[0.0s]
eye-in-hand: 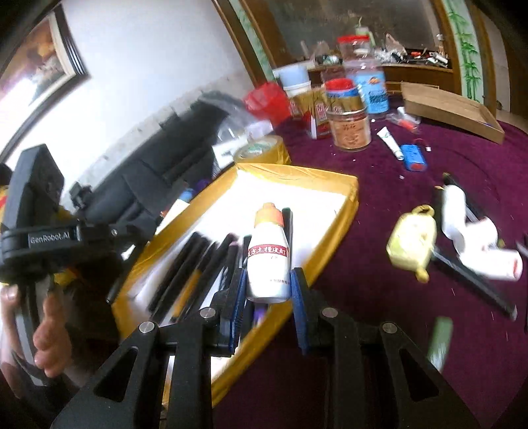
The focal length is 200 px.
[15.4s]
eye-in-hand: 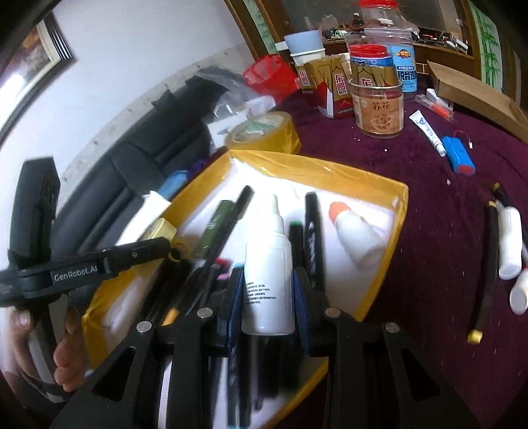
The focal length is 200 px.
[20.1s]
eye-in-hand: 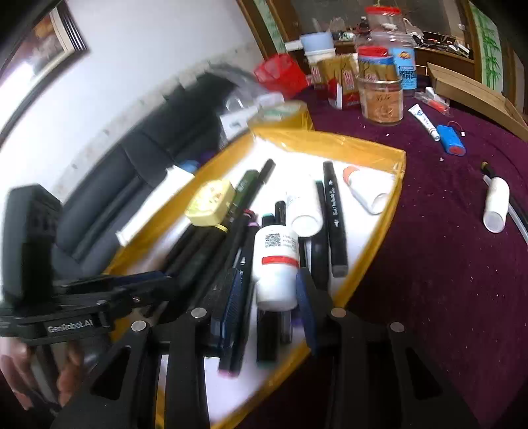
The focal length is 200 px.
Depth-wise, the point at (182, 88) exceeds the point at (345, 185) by 800 mm.
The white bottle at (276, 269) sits 126 mm from the camera.
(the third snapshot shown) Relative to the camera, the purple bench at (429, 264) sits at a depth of 135 mm.
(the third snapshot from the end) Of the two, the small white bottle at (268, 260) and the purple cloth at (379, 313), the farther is the purple cloth.
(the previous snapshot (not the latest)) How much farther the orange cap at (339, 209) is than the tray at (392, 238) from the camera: 54 mm.
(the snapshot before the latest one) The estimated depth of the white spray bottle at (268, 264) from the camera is 111 mm.
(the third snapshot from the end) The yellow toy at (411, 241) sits 169 mm from the camera.
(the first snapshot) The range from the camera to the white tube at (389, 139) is 318 mm.
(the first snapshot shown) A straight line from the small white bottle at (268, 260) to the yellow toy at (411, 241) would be 158 mm long.
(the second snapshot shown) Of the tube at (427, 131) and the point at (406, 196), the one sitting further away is the tube at (427, 131).
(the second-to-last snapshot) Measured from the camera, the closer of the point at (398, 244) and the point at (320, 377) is the point at (320, 377).
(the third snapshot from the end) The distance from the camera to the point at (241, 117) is 1142 mm.
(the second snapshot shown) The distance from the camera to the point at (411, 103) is 272 mm.
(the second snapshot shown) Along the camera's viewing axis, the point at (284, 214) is 209 mm out.
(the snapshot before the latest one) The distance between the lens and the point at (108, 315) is 186 mm.
